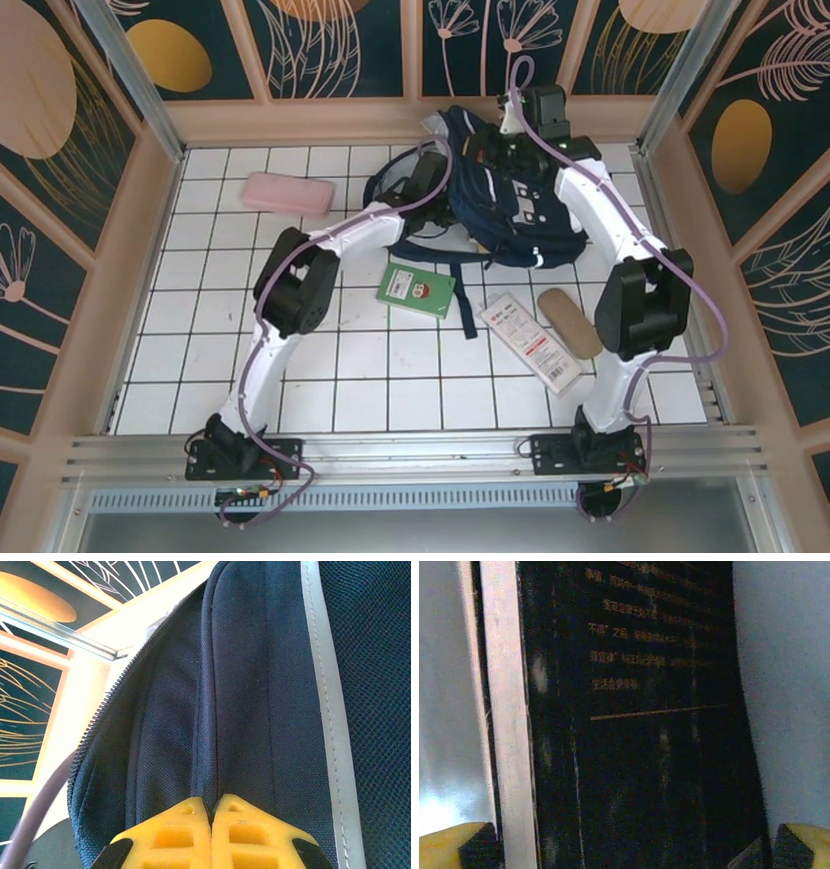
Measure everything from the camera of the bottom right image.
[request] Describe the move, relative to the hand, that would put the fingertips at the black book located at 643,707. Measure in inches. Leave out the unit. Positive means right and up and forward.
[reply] 0.1, 0.9, 1.0
